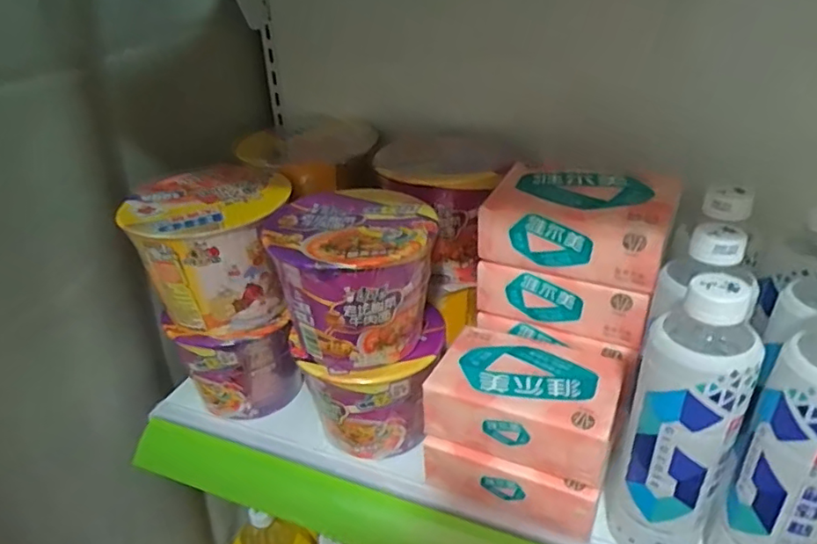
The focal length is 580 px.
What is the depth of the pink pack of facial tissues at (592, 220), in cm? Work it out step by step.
Endpoints: (481, 205), (667, 242)
Actual size: about 15.0 cm
Size in pixels = sqrt((667 - 481)^2 + (242 - 205)^2) = 190 px
Distance = focal length * actual size / size in pixels = 580 * 15.0 / 190 = 45.8 cm
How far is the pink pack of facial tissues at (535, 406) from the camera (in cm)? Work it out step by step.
Endpoints: (424, 381), (613, 434)
Actual size: about 15.2 cm
Size in pixels = sqrt((613 - 424)^2 + (434 - 381)^2) = 196 px
Distance = focal length * actual size / size in pixels = 580 * 15.2 / 196 = 45.0 cm
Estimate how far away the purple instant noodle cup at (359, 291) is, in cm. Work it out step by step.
Endpoints: (349, 189), (349, 371)
Actual size: about 14.9 cm
Size in pixels = 371 - 189 = 182 px
Distance = focal length * actual size / size in pixels = 580 * 14.9 / 182 = 47.5 cm
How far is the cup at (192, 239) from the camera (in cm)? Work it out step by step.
Endpoints: (120, 204), (284, 204)
Actual size: about 15.0 cm
Size in pixels = 284 - 120 = 164 px
Distance = focal length * actual size / size in pixels = 580 * 15.0 / 164 = 53.0 cm
